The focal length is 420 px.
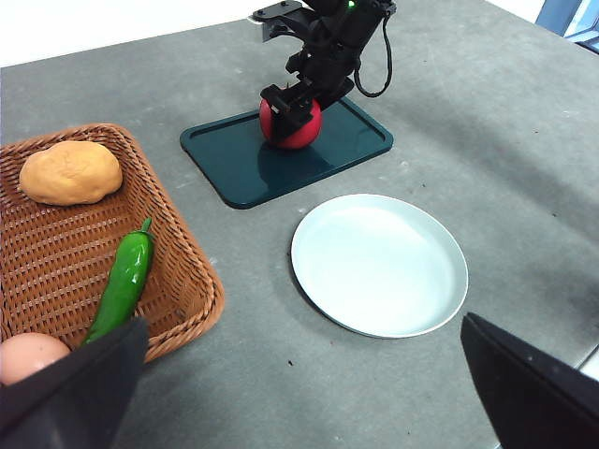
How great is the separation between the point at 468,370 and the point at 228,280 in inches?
9.67

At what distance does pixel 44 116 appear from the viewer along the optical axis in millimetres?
577

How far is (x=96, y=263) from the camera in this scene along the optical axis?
42.1 cm

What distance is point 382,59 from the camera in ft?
2.566

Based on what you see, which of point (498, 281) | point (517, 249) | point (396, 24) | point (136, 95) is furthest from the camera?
point (396, 24)

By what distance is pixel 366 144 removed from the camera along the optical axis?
60.2 cm

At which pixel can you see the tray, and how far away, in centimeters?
[346, 140], 60.2 centimeters

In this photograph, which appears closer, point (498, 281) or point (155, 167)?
point (498, 281)

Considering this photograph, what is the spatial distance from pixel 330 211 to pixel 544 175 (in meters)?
0.328

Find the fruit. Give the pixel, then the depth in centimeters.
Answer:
[304, 134], 54.3 centimeters

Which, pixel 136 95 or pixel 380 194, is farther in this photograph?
pixel 136 95

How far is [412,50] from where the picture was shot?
821 millimetres

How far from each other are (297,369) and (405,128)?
1.357 feet

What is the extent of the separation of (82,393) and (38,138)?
1.462 feet

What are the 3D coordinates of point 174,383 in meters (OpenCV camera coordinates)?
(-0.112, 0.135, 0.361)

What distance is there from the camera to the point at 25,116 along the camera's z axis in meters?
0.573

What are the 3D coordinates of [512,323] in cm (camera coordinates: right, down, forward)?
(20.9, 10.0, 43.5)

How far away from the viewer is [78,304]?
38.8 cm

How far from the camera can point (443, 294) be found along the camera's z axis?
0.442m
